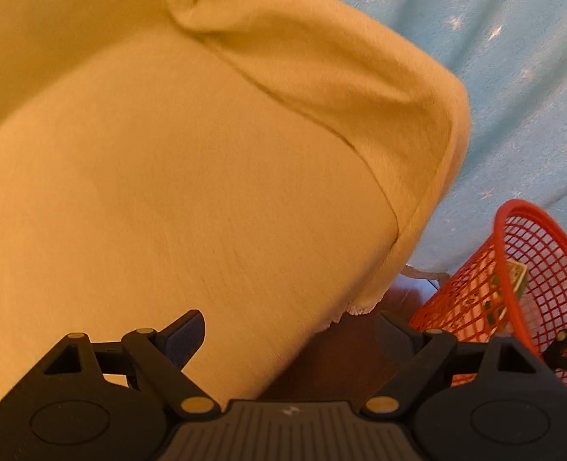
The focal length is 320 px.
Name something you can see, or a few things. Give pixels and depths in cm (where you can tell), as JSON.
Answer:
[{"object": "red mesh basket", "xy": [561, 240]}, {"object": "yellow cloth", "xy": [172, 160], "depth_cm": 35.6}]

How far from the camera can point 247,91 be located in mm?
434

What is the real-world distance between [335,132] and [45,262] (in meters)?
0.405

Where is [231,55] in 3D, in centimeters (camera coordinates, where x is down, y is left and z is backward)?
(-28.2, 8.5, -45.1)

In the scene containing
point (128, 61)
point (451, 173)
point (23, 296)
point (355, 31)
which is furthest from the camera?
point (128, 61)

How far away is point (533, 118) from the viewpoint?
0.317 meters

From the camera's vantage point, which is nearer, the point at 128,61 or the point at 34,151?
the point at 34,151

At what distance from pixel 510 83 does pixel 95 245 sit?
1.866 feet

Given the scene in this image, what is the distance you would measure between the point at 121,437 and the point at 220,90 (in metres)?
0.456

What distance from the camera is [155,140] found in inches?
14.33

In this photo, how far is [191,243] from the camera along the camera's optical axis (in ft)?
1.036

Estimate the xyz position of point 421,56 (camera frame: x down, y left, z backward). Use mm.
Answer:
(-194, -152, -289)

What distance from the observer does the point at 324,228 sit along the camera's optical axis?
359mm

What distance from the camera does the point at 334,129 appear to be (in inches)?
16.78

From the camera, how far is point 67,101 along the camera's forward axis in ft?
1.202

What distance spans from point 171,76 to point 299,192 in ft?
0.898

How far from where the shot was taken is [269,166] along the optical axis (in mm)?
380

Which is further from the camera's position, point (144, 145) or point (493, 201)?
point (493, 201)
